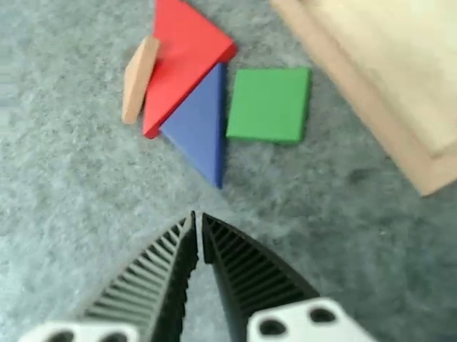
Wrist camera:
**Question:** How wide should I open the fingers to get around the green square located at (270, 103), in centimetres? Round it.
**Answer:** ~4 centimetres

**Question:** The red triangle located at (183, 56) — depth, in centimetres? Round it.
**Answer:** ~17 centimetres

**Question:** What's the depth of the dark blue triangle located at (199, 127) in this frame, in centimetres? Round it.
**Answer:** ~16 centimetres

